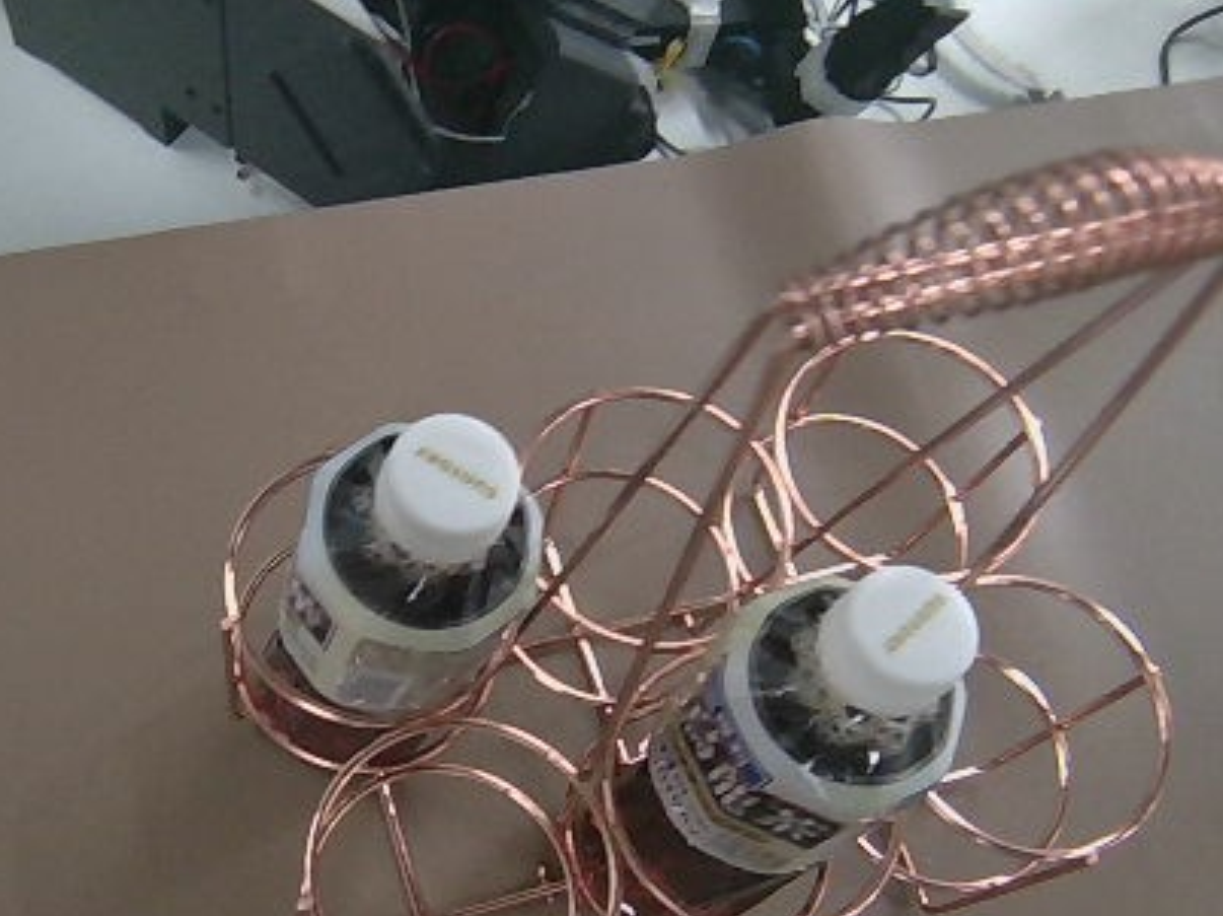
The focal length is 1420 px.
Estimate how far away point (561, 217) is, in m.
0.59
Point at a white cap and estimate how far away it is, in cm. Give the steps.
Pixel: (895, 637)
Opposite edges: (840, 696), (952, 584)
Size in the image = sqrt((952 - 840)^2 + (696 - 584)^2) = 158 px
True size ≈ 3.5 cm
Distance from the camera = focal length * true size / size in the image = 1420 * 3.5 / 158 = 31.5 cm
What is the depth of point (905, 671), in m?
0.31
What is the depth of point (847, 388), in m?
0.58
